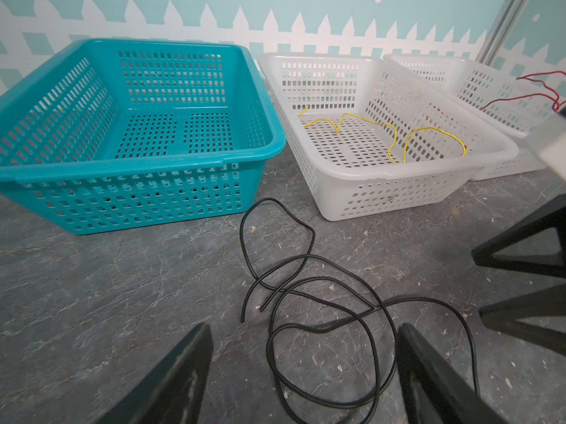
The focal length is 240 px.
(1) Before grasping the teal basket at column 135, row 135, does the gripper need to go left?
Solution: yes
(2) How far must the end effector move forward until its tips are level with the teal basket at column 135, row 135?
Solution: It's 34 cm.
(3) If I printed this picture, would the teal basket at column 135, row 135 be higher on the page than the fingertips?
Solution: Yes.
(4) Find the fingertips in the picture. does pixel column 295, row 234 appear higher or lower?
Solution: In the picture, pixel column 295, row 234 appears higher than the fingertips.
